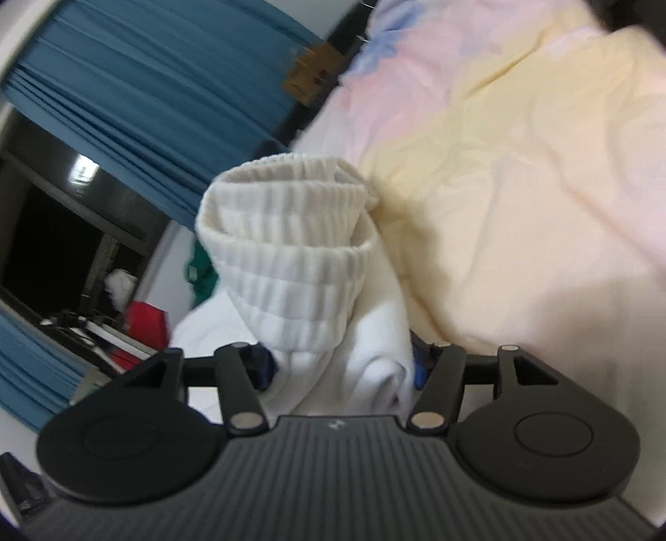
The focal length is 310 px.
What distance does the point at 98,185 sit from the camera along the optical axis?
143.2cm

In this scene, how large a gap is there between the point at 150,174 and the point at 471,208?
162.5 centimetres

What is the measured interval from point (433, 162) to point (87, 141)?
5.750ft

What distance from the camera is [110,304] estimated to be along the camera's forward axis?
186.8 cm

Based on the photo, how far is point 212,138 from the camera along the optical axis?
1.453m

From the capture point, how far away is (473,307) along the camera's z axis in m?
0.134

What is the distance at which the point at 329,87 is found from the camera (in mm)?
866

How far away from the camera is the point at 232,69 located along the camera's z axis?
1.405m

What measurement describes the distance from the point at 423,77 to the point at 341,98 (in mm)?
230

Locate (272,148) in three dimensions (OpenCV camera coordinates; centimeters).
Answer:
(-27.2, -45.7, 118.3)

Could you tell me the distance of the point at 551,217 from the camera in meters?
0.114

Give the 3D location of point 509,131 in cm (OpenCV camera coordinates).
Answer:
(10.2, -7.7, 15.3)

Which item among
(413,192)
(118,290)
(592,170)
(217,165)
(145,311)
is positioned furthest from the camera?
(118,290)

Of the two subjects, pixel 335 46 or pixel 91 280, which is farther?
pixel 91 280

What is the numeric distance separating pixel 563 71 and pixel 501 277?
140 millimetres

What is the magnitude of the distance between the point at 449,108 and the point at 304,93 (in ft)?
4.507

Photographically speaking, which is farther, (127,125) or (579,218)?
(127,125)

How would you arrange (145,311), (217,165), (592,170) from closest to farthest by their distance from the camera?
(592,170) < (145,311) < (217,165)

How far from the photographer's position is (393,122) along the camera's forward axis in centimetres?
27.9

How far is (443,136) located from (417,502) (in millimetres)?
224

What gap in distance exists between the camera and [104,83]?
1106mm

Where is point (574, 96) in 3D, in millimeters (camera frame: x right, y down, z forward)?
(130, -91, 116)

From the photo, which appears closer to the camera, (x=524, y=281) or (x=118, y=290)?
(x=524, y=281)
